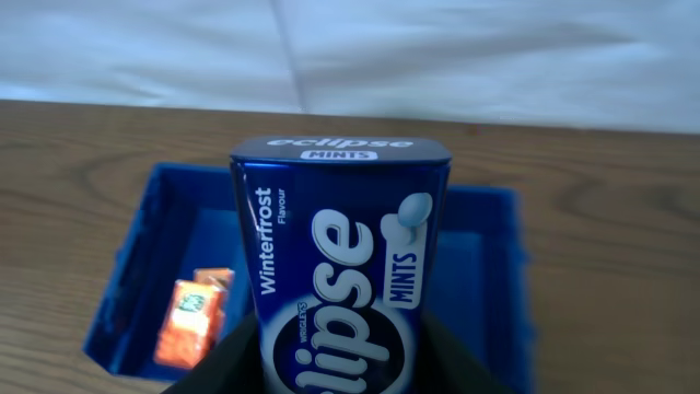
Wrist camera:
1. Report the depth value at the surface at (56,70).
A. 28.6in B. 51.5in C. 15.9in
C
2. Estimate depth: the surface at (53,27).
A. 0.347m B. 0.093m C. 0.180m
A
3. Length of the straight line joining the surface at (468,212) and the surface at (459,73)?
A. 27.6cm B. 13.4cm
B
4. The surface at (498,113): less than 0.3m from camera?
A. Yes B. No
B
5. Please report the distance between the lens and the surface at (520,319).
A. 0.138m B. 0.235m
B
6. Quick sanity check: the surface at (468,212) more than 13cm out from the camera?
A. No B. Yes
B
